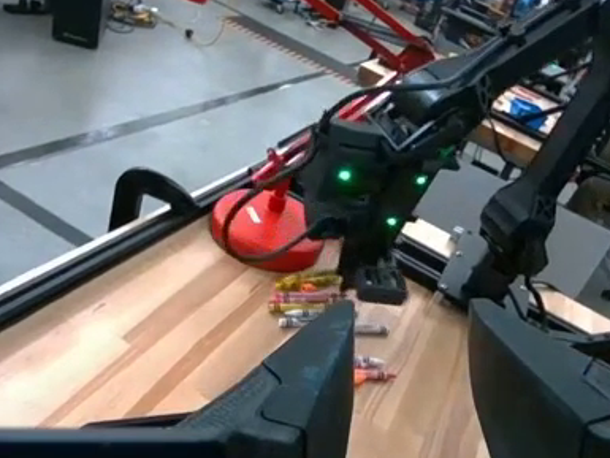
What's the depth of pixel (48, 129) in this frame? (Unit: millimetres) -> 2547
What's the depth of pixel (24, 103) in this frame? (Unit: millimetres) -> 2677
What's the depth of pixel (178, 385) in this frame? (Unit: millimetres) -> 453
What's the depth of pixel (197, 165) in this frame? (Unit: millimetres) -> 2666
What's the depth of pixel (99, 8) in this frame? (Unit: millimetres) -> 3450
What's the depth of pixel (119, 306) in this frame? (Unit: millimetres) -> 511
